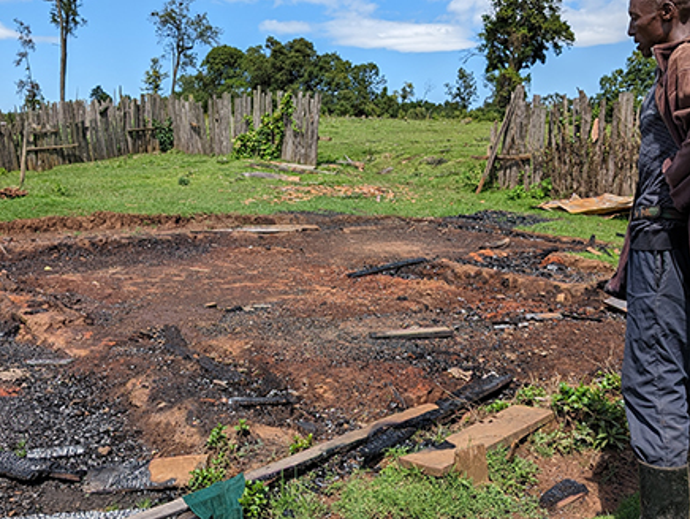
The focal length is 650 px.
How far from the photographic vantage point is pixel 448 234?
10.6 m

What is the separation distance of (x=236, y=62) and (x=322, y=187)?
34.8 m

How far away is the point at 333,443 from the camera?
378 cm

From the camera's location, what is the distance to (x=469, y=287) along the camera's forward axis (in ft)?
24.9

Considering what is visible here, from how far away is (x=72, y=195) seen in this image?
43.5 feet

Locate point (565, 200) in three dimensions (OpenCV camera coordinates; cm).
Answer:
(436, -119, 1305)

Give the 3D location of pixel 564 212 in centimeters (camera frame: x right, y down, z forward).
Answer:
(414, -90, 1251)

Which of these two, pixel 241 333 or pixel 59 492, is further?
pixel 241 333

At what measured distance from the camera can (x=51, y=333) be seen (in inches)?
230

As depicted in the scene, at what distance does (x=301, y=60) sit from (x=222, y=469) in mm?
44571

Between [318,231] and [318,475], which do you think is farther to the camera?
[318,231]

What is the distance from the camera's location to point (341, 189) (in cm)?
1523

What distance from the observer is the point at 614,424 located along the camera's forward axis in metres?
4.01

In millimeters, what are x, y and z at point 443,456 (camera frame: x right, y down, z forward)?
(525, 1049, 3574)

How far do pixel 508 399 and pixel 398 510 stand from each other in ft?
5.25

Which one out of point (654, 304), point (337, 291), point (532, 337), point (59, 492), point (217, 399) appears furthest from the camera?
point (337, 291)

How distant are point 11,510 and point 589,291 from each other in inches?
222

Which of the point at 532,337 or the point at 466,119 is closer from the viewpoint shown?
the point at 532,337

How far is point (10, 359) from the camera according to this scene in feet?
17.6

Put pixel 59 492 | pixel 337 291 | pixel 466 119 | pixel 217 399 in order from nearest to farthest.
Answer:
1. pixel 59 492
2. pixel 217 399
3. pixel 337 291
4. pixel 466 119

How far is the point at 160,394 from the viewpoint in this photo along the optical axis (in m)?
4.49

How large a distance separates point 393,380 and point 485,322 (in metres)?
1.80

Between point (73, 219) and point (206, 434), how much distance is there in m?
8.15
